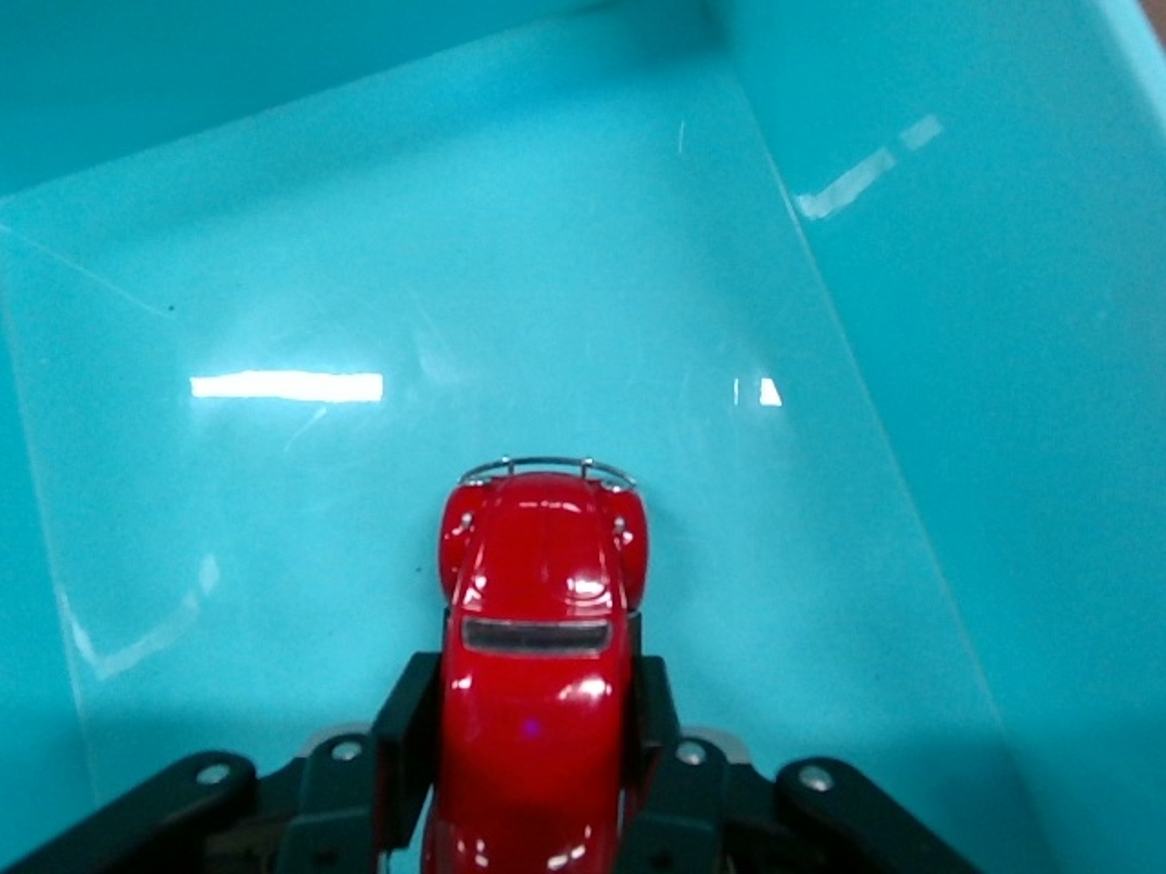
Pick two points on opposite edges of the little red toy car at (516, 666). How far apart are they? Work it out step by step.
Physical size ≈ 3.7 cm
Endpoints: (442, 662), (633, 673)
Apparent size = √((633 - 442)² + (673 - 662)²) = 191 px
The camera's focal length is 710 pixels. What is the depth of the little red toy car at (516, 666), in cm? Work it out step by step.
Depth = focal length · physical size / apparent size = 710 · 3.7 / 191 = 13.8 cm
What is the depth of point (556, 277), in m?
0.19
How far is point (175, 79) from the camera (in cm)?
18.4
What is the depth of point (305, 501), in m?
0.18
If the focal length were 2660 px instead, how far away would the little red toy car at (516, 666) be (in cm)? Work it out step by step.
Depth = focal length · physical size / apparent size = 2660 · 3.7 / 191 = 51.5 cm
